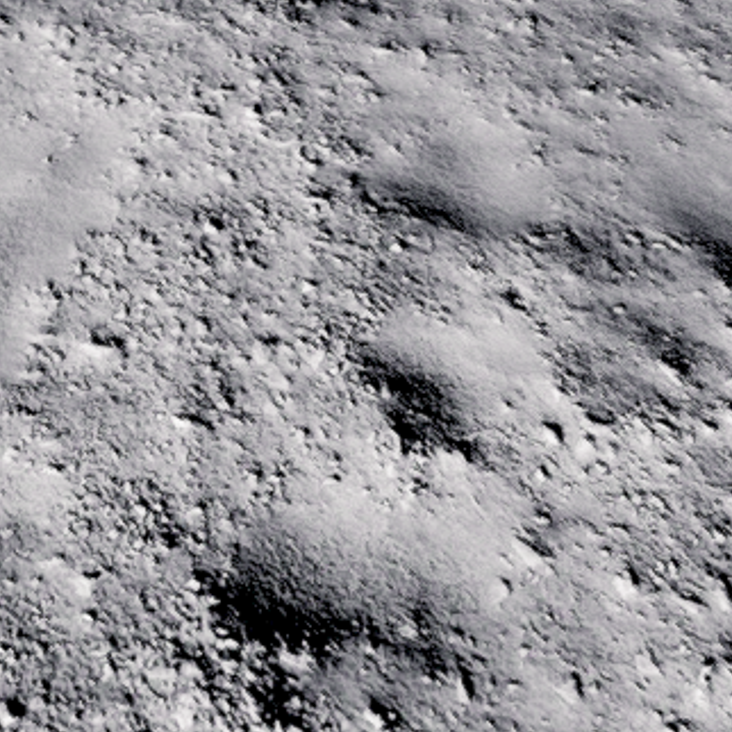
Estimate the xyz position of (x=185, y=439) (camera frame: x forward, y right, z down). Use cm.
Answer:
(312, -77, 30)

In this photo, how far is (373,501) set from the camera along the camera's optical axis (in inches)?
118

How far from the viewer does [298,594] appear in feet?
9.12

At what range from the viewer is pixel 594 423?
320 centimetres

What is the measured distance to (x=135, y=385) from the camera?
3.25 metres

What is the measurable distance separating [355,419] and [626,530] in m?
1.19

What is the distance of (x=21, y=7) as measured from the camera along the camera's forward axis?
185 inches

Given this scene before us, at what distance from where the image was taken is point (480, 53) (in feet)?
15.3

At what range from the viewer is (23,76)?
4.33 metres

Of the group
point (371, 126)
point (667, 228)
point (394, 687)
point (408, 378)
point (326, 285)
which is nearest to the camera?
point (394, 687)

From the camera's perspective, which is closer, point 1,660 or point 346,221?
point 1,660

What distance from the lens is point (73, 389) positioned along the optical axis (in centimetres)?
323

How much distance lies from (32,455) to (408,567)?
5.29 feet

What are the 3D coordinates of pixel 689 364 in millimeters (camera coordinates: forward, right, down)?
(3365, 1504, -14)

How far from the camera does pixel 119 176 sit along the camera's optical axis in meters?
3.91

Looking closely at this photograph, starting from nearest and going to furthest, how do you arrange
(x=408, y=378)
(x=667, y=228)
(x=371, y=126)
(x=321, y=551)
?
1. (x=321, y=551)
2. (x=408, y=378)
3. (x=667, y=228)
4. (x=371, y=126)

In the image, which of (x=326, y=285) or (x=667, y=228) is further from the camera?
(x=667, y=228)

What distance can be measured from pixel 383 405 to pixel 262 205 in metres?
1.34

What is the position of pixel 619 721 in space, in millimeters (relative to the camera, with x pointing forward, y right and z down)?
(2548, 866, 1204)

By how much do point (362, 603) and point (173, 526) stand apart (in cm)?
80

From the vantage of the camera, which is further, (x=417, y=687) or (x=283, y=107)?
(x=283, y=107)

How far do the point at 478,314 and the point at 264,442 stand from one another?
3.88ft

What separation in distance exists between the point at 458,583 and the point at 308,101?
292 cm
